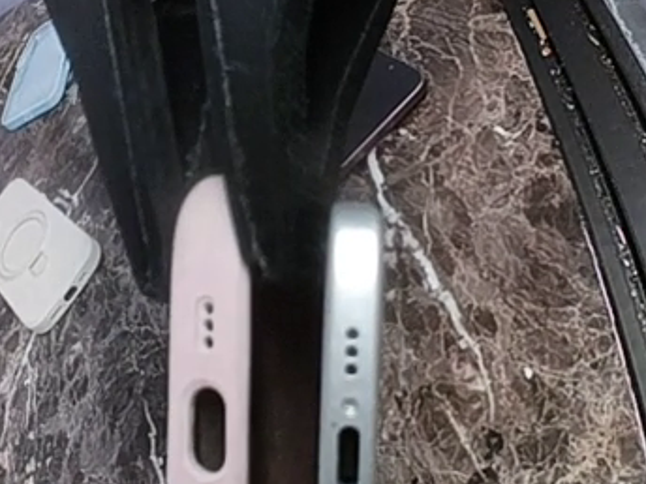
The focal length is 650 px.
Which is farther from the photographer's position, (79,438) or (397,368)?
(79,438)

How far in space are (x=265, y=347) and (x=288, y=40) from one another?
40 mm

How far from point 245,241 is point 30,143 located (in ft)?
1.695

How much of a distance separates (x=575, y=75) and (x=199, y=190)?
0.979ft

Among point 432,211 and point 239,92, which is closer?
point 239,92

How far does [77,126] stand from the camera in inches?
19.87

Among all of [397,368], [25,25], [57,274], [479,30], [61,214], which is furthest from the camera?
[25,25]

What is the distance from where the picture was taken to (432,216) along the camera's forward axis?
321 millimetres

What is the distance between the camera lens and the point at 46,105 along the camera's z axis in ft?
1.770

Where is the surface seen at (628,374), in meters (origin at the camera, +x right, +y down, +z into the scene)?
(0.126, 0.057, 0.245)

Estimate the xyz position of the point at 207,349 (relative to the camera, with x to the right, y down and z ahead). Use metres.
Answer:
(-0.015, 0.014, 0.082)

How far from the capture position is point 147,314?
1.211 ft

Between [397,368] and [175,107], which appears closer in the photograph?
[175,107]

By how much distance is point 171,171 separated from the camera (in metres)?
0.086

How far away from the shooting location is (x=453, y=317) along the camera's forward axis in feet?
0.950

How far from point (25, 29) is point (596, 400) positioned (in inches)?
27.81

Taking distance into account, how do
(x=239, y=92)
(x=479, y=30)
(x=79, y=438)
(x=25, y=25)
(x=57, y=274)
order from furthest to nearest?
(x=25, y=25)
(x=57, y=274)
(x=479, y=30)
(x=79, y=438)
(x=239, y=92)

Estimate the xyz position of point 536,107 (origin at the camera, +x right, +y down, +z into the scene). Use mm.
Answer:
(114, -70, 325)

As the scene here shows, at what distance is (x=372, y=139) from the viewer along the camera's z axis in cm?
35.3

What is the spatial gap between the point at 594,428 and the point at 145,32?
0.755 ft

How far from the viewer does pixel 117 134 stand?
0.081 metres

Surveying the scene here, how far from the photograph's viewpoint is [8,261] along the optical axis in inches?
17.15

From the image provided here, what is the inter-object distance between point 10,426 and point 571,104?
0.389 meters
